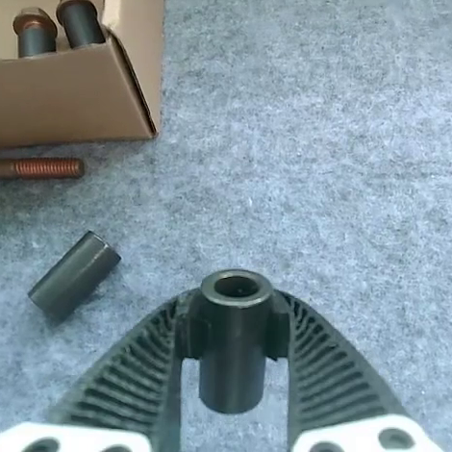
I'm curious how wide the dark metal sleeve near (68, 284) is. Answer: 2 centimeters
